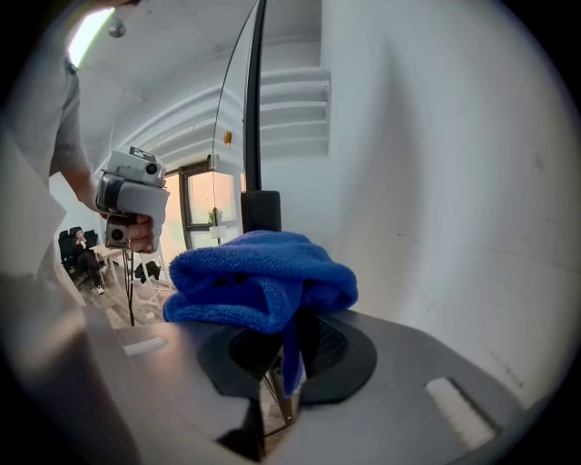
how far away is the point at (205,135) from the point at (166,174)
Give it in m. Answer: roughly 1.14 metres
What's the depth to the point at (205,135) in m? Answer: roughly 1.24 metres
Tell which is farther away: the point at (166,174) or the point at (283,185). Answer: the point at (166,174)
